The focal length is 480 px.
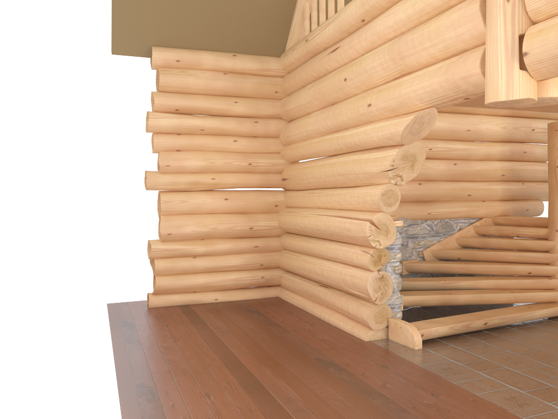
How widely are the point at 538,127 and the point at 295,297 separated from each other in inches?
206

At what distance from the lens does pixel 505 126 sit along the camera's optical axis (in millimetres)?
8280

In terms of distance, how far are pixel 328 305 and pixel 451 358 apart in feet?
7.06

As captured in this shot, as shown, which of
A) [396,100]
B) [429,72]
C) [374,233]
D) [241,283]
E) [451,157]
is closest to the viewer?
[429,72]

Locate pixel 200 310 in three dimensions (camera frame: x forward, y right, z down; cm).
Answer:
(790, -128, 165)

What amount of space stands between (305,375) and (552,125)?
5.37 meters

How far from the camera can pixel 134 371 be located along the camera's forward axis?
5.14 metres

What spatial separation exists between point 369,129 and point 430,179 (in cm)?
236

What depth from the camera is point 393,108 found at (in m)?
5.57

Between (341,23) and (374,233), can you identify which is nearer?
(374,233)

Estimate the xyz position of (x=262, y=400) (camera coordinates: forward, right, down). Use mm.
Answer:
(4358, -150, 1722)

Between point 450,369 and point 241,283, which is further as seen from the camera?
point 241,283

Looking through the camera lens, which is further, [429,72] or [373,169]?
[373,169]

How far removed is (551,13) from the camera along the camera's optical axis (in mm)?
3738

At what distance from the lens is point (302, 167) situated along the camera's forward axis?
8069 millimetres

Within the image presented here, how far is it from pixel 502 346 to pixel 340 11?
4.84 meters

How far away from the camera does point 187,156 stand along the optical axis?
8273 millimetres

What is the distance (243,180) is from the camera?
8.71 meters

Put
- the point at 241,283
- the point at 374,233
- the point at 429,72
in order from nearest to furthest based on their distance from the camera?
the point at 429,72 < the point at 374,233 < the point at 241,283

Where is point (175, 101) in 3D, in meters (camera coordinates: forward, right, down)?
(8.11, -1.73, -1.81)

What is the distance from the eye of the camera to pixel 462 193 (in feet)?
26.4

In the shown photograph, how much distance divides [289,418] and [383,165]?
10.4ft

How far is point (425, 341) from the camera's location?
6.07 metres
